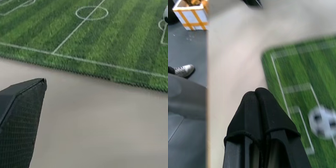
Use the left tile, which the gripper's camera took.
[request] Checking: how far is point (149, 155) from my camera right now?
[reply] 120 mm
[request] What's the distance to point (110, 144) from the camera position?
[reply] 126 mm
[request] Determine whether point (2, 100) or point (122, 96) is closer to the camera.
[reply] point (2, 100)
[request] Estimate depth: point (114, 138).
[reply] 129 mm
